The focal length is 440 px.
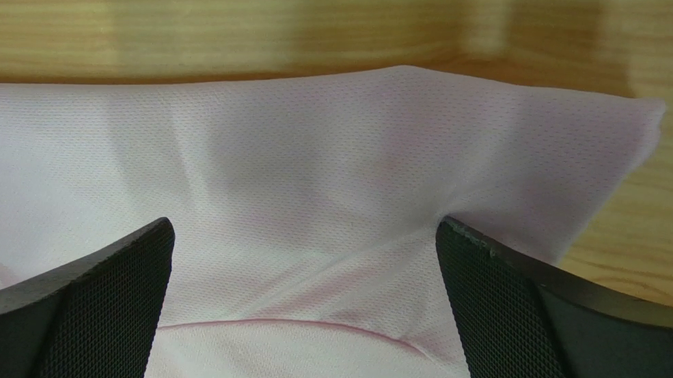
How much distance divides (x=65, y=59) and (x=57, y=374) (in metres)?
0.127

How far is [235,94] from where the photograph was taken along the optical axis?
149mm

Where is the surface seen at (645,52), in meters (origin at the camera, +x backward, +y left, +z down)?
(-0.120, -0.082, -0.036)

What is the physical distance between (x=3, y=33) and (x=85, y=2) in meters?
0.043

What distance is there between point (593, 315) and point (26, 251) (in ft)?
0.768

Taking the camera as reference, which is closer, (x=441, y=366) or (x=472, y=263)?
(x=472, y=263)

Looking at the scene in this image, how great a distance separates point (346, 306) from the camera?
177mm

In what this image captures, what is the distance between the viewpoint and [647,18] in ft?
0.383

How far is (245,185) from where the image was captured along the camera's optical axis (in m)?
0.161

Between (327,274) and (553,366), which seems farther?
(327,274)

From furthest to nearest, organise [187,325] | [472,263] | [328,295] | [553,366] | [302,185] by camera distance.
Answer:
[187,325] → [328,295] → [302,185] → [472,263] → [553,366]

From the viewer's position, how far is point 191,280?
0.186 metres

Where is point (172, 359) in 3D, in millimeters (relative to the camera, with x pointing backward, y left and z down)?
(-221, 83, 87)

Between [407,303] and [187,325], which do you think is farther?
[187,325]

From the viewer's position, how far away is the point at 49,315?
0.076 meters

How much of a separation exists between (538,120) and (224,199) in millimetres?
110

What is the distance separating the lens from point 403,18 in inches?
5.06

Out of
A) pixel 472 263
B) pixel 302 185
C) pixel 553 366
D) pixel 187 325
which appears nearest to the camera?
pixel 553 366

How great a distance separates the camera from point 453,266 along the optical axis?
0.446ft

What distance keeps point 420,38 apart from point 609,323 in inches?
3.60

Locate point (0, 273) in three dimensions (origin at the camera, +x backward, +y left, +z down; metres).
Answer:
(-0.216, 0.173, 0.044)

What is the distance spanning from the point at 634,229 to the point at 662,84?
0.151 ft

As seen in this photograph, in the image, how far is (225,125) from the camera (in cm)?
15.3
